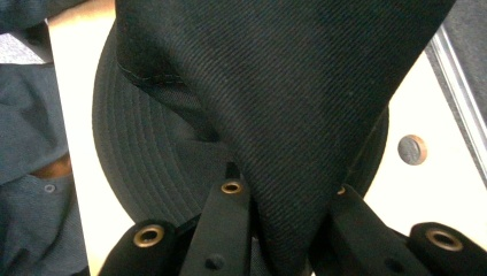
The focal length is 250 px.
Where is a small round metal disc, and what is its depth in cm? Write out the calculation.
Position in the image: (412, 150)
Edges: (412, 135), (412, 165)
Apparent span = 165 − 135 = 30 px
True span ≈ 4.7 cm
Depth = focal length × true span / apparent span = 250 × 4.7 / 30 = 39.2 cm
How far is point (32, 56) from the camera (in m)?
0.629
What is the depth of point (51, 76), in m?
0.433
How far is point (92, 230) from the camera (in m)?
0.364
